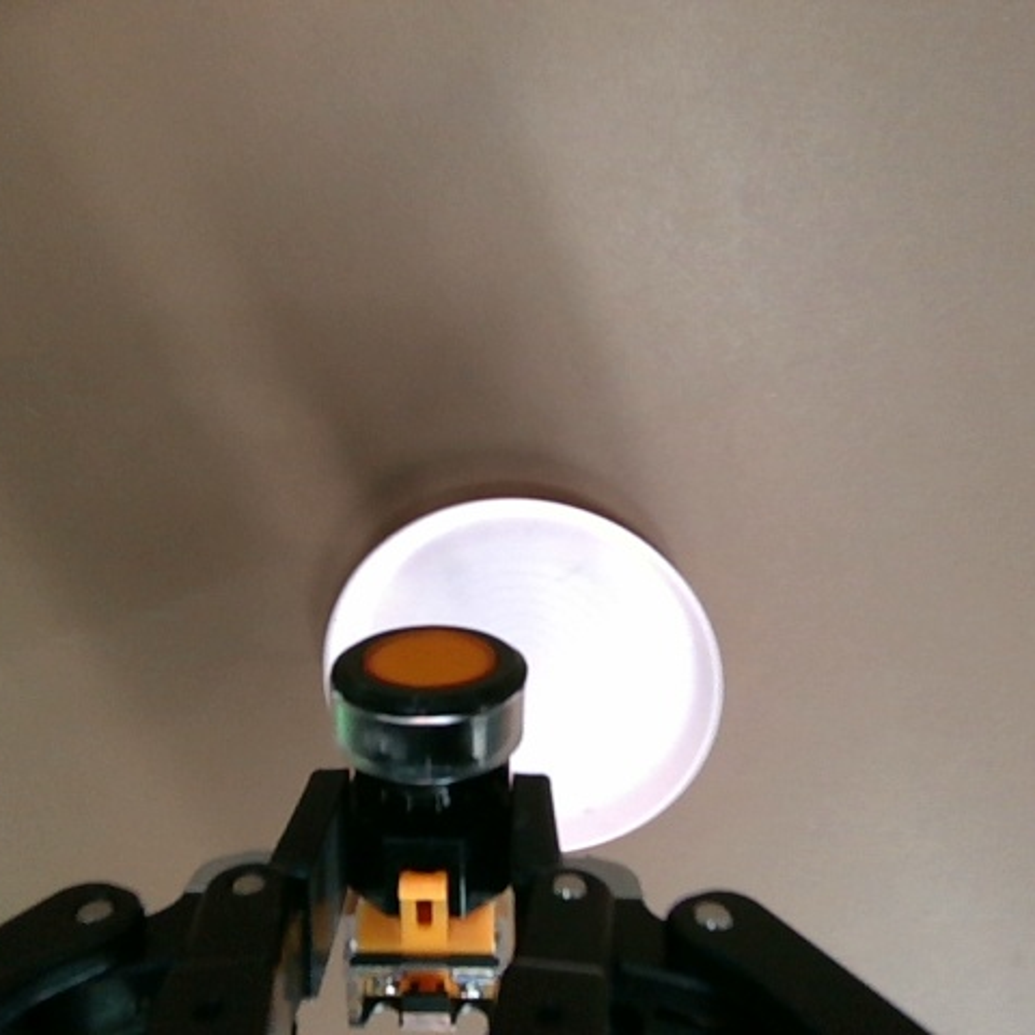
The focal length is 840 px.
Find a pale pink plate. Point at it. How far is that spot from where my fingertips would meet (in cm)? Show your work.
Where the fingertips would meet: pixel (435, 825), depth: about 16.4 cm
Pale pink plate: pixel (624, 647), depth: about 39.4 cm
Ahead = object depth - fingertip depth = 39.4 - 16.4 = 23.0 cm
Right of the fingertips: about 7.4 cm
Down from the fingertips: about 0.0 cm
Straight-line distance = sqrt(ahead^2 + right^2 + down^2) = sqrt(23.0^2 + 7.4^2 + 0.0^2) = 24.2 cm
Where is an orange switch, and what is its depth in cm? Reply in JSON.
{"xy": [430, 701], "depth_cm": 13.9}
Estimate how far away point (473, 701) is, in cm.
14.0
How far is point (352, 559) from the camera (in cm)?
40.1
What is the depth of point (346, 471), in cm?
38.8
